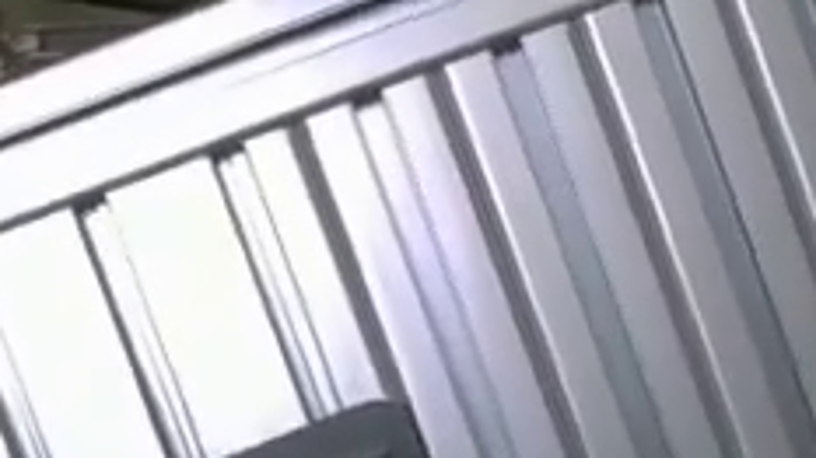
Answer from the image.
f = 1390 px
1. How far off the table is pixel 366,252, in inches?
0.0 inches
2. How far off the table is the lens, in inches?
14.6 inches
